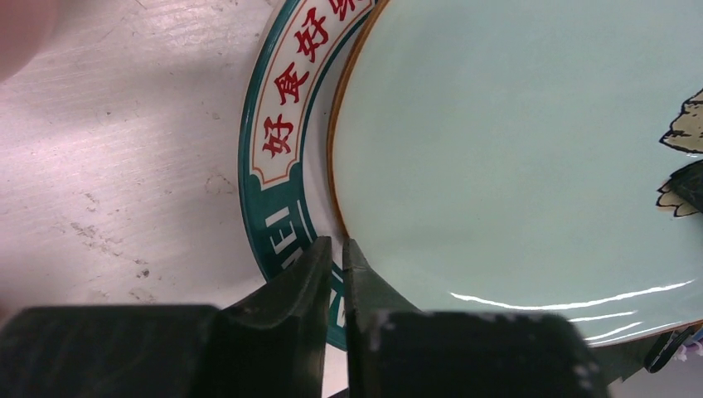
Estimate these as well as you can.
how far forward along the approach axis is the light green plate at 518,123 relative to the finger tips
5.4 centimeters
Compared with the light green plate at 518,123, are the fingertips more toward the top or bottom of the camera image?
Bottom
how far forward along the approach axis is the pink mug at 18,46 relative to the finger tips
2.9 centimeters
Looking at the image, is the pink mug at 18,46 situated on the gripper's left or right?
Left
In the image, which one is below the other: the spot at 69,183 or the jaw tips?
The jaw tips
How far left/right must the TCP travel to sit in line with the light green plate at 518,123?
Right by 8.4 centimeters
